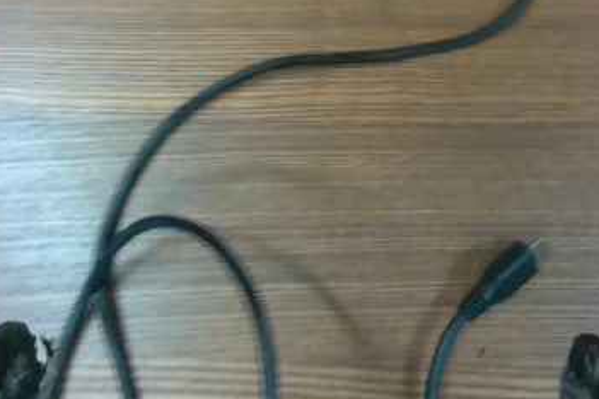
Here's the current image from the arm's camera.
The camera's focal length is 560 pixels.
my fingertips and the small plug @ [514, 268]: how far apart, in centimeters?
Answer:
approx 18.4 centimeters
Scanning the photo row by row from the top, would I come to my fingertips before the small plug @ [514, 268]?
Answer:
no
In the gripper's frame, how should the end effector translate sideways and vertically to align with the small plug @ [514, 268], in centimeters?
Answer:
right: 9.5 centimeters / down: 8.3 centimeters
